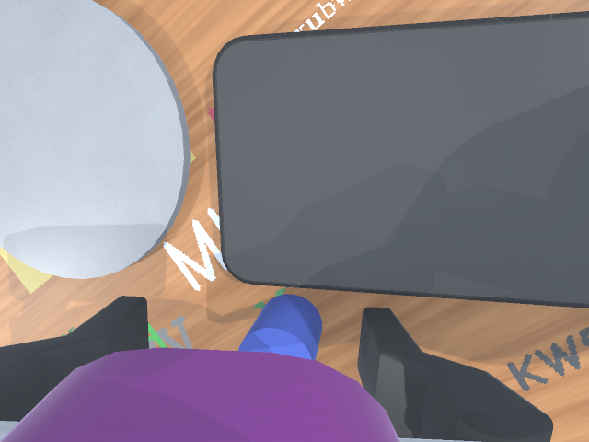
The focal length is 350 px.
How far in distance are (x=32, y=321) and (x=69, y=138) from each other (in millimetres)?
75

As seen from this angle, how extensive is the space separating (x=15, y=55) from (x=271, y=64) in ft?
0.27

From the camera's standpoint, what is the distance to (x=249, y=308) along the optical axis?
0.373ft

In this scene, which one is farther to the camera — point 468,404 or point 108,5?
point 108,5

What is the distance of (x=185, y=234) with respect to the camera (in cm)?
11.3

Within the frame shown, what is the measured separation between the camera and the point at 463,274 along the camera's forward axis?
3.56 inches

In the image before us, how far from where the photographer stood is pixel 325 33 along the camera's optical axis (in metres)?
0.09

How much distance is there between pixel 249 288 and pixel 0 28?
0.11 metres

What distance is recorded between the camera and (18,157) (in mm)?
115

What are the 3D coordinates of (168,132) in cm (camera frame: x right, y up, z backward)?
(-3.7, 2.6, -10.3)

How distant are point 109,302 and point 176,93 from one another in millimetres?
77

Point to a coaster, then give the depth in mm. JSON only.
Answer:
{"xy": [86, 139], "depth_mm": 108}

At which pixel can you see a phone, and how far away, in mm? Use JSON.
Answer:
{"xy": [409, 158], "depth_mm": 87}

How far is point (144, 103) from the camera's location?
102mm

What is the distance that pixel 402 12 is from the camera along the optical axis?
0.290 ft

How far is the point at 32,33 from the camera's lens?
105 millimetres

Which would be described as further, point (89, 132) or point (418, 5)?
point (89, 132)

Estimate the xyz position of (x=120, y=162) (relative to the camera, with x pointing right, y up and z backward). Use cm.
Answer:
(-5.4, 1.8, -10.8)

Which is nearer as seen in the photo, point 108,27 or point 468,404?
point 468,404

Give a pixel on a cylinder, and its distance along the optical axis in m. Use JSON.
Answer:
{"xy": [285, 328], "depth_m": 0.090}
